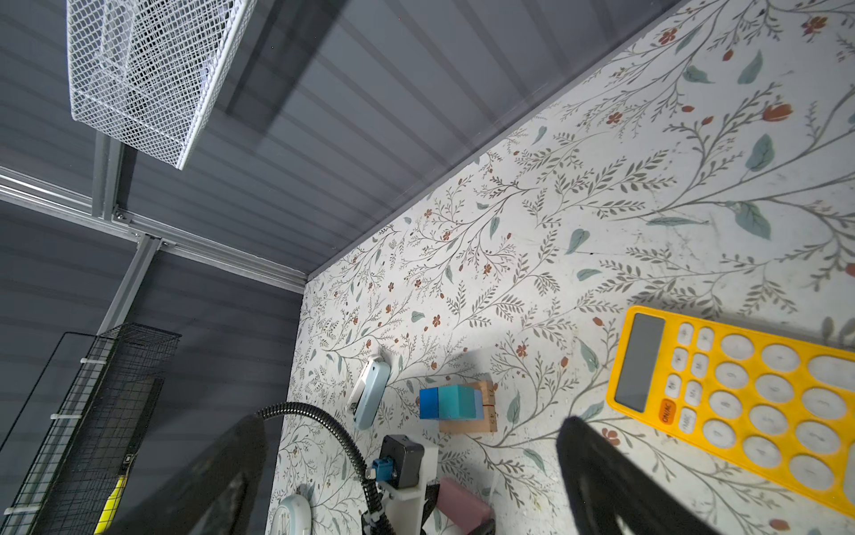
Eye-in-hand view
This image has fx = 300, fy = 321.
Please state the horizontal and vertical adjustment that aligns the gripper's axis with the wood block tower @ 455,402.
4.8 cm to the right; 18.0 cm down.

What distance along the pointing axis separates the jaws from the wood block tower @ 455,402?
About 15.8 cm.

